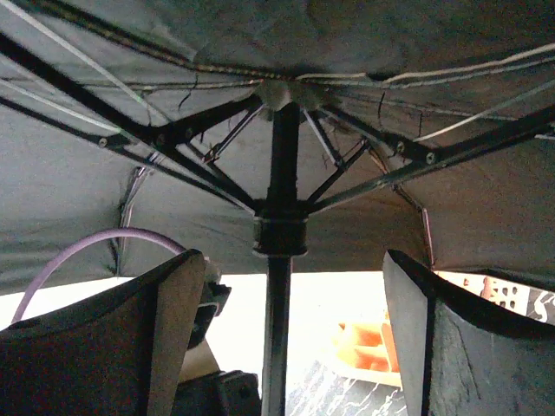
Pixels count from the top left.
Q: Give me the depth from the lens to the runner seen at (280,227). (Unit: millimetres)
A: about 154 mm
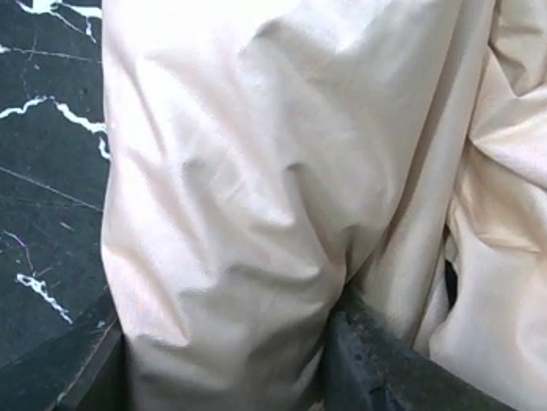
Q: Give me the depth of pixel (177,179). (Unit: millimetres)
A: about 102 mm
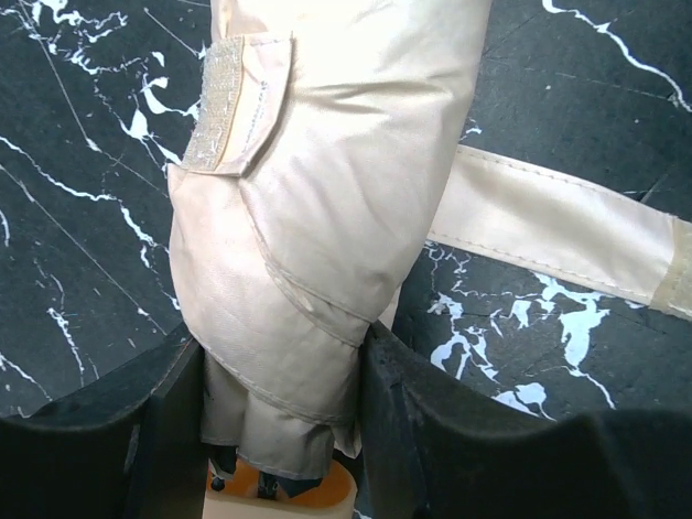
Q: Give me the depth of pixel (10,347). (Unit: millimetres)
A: about 173 mm
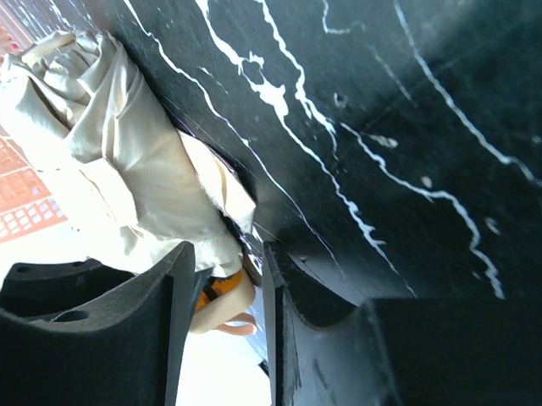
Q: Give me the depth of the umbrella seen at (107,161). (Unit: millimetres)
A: about 137 mm
